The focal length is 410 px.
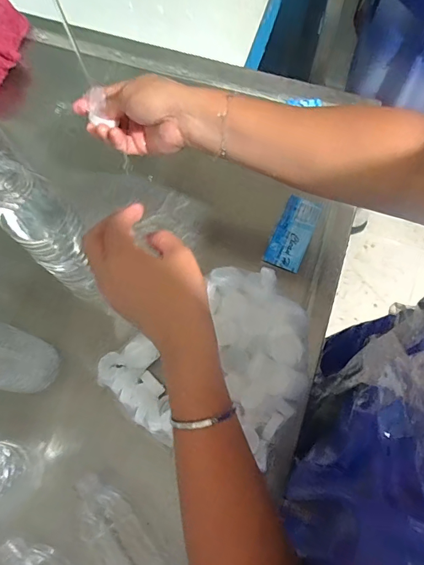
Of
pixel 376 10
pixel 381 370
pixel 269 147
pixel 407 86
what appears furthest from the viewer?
pixel 407 86

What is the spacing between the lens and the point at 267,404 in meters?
0.416

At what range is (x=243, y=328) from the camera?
1.447 ft

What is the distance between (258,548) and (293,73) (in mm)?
1579

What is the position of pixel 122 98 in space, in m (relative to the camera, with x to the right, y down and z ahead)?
(-0.087, -0.180, 0.427)

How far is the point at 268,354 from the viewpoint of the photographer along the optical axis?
16.76 inches

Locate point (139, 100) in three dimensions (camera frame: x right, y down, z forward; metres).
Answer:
(-0.069, -0.175, 0.418)

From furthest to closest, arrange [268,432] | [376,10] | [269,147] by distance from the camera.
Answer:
[376,10], [268,432], [269,147]

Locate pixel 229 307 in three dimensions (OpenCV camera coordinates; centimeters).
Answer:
(2.0, 3.0, 45.7)

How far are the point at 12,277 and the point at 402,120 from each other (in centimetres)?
47.3

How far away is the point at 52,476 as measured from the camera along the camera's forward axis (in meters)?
0.432

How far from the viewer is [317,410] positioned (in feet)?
1.645

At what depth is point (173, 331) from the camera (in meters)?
0.310

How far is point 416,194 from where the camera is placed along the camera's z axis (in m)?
0.351

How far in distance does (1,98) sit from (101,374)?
0.443 metres

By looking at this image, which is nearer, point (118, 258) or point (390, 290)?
point (118, 258)

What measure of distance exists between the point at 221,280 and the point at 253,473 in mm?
211

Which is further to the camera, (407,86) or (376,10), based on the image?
(407,86)

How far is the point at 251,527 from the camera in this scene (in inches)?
10.88

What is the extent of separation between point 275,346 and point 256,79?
1.270ft

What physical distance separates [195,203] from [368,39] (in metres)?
0.527

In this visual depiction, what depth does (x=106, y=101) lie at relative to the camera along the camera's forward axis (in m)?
0.448

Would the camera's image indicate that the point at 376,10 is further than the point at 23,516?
Yes
